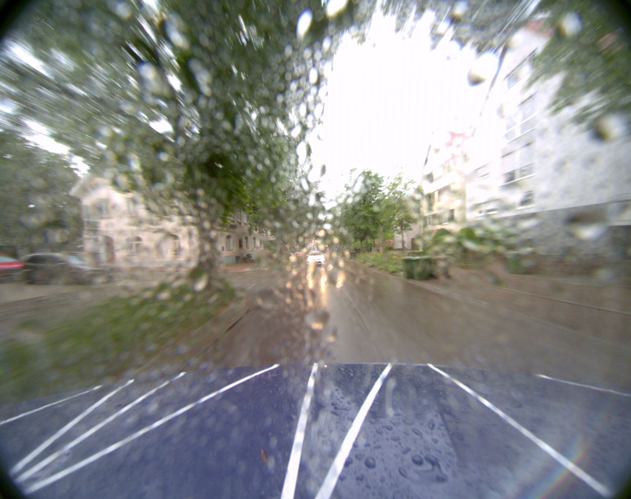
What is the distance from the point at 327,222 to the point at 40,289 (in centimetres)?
3500

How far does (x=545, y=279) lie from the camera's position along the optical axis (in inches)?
387

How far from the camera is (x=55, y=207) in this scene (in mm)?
24192

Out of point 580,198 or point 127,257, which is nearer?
point 580,198

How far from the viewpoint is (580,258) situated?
9.99 metres

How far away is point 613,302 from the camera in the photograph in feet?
18.9

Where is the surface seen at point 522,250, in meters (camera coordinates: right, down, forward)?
(13.29, -0.07, 14.33)

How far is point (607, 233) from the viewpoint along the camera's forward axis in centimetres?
993

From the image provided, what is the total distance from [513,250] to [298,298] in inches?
523

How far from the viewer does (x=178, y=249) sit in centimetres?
1945

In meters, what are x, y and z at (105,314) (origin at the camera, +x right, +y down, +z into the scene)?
(-4.39, 1.29, 4.59)

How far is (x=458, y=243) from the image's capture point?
48.2 feet

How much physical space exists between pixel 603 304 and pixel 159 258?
2492 cm

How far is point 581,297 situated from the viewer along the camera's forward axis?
644 centimetres

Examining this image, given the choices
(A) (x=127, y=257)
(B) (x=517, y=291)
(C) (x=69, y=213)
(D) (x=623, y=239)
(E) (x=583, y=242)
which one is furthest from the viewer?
(C) (x=69, y=213)

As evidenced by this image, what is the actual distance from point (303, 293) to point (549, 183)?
49.8ft

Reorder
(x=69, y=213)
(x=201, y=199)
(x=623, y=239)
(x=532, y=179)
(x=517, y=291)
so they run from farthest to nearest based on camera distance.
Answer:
(x=69, y=213) → (x=532, y=179) → (x=623, y=239) → (x=517, y=291) → (x=201, y=199)

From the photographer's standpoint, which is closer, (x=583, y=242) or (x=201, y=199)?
(x=201, y=199)

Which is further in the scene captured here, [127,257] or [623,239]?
[127,257]

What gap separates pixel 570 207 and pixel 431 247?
9789 mm

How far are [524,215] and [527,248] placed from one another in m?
2.16

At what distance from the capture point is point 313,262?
21.2 m

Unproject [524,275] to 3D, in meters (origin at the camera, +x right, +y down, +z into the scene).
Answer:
(9.51, 1.10, 10.14)
